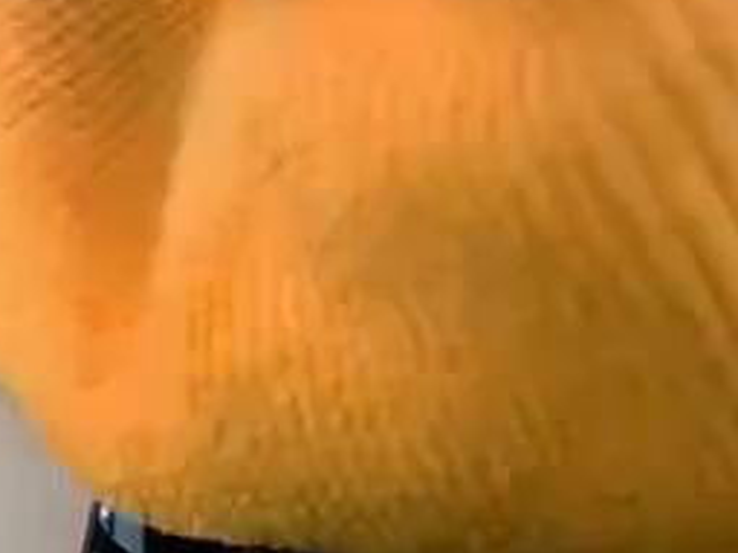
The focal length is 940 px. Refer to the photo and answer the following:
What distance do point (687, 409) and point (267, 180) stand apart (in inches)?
1.53

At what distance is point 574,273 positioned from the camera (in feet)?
0.242

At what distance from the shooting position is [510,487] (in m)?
0.079

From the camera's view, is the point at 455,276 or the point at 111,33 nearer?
the point at 455,276

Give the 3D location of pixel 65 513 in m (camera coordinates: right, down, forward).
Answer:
(-0.037, 0.029, 0.112)

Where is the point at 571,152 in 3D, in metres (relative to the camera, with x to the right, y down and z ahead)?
(0.016, -0.010, 0.074)

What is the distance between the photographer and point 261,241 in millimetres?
80

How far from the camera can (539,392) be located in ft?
0.249

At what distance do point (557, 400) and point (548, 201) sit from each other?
0.016 meters

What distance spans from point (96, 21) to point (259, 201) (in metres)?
0.034

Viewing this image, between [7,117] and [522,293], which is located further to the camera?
[7,117]

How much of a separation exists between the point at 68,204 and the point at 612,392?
0.057 meters

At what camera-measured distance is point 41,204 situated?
0.097 m

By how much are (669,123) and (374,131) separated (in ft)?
0.075

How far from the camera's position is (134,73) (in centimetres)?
9.8

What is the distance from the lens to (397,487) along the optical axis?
81 millimetres

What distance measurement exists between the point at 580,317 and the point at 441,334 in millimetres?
11

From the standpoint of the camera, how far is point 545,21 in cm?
7.6

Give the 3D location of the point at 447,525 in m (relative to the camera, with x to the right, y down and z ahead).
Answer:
(0.007, 0.022, 0.082)

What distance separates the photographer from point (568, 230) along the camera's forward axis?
7.4 centimetres
